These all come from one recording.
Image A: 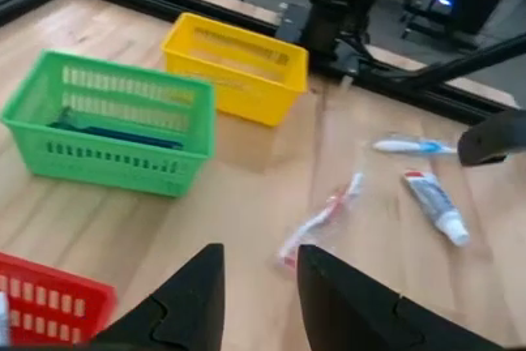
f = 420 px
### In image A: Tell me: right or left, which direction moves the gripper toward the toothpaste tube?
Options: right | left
right

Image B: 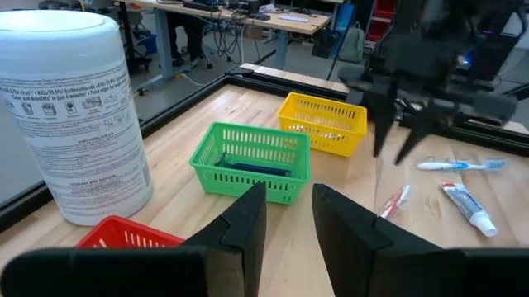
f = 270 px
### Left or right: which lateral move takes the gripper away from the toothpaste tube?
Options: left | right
left

